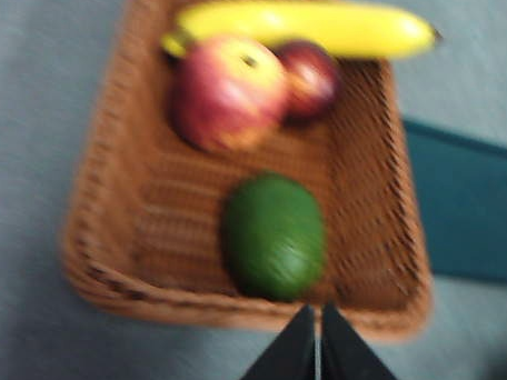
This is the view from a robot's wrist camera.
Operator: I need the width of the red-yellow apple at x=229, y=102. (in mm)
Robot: 68
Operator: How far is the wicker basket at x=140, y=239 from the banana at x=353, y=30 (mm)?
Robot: 213
